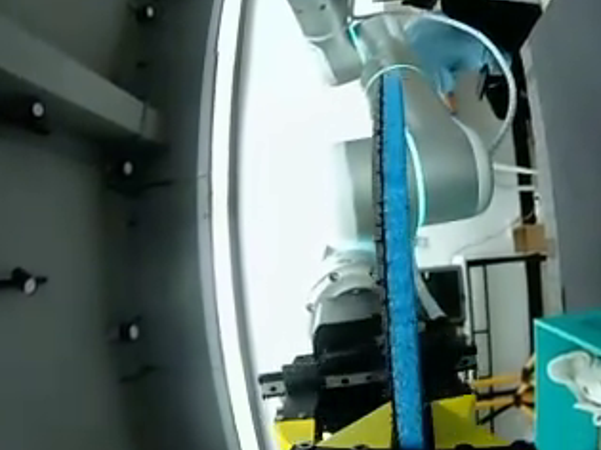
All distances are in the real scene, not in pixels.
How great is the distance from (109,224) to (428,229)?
252.8 cm

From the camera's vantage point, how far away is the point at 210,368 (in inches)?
123.45

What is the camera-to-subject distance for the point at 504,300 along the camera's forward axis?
284.1 cm

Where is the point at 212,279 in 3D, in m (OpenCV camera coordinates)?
(-0.708, 0.413, 3.137)

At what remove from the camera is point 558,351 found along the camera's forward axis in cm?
55.7

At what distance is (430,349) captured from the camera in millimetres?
219

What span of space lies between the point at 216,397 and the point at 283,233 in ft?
4.880

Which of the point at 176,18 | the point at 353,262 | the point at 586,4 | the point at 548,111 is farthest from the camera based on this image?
the point at 176,18

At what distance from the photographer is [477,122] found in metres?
3.033

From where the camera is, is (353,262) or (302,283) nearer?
(353,262)

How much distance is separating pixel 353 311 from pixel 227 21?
3653 millimetres

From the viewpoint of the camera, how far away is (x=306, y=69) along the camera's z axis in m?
3.465

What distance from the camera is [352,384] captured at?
22.8 cm

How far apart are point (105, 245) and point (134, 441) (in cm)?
152.1

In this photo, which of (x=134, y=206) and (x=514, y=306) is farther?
(x=134, y=206)

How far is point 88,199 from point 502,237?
10.522ft

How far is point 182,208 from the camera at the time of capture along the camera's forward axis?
3.250m

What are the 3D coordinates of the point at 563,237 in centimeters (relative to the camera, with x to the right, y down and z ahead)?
(55.8, 2.1, 72.9)

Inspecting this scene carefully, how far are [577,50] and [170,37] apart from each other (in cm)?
364.9

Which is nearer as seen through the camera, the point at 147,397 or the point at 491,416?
the point at 491,416

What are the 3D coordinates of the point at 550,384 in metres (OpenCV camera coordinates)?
(0.419, 0.279, 0.558)

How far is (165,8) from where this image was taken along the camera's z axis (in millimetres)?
3446

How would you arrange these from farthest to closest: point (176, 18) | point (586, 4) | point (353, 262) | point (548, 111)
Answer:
point (176, 18) > point (548, 111) > point (586, 4) > point (353, 262)
